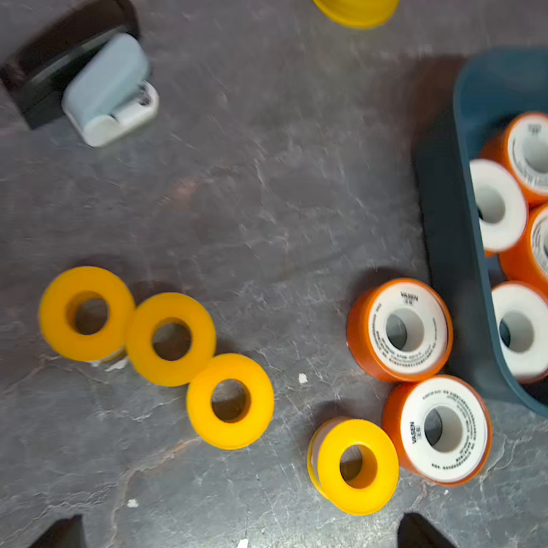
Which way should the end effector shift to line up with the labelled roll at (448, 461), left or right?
Looks like right.
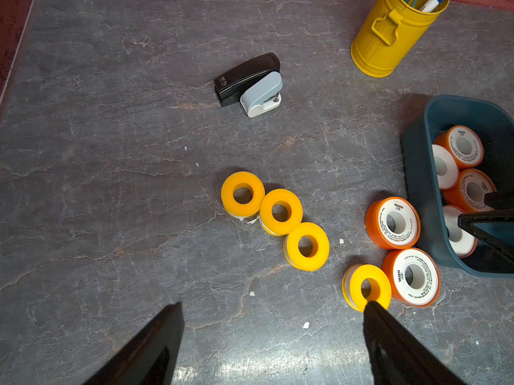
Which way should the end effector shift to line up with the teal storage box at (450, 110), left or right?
Looks like right.
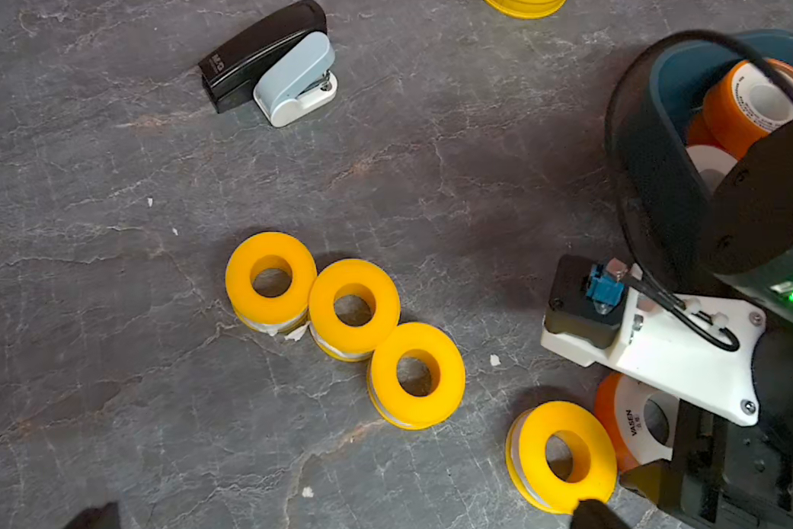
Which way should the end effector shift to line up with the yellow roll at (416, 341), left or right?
Looks like right.
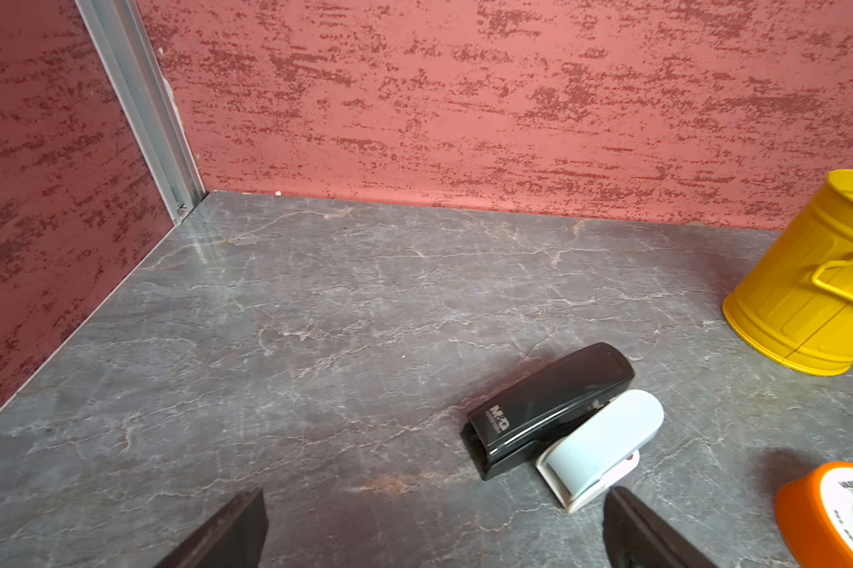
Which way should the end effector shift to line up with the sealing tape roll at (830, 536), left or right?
Looks like right.
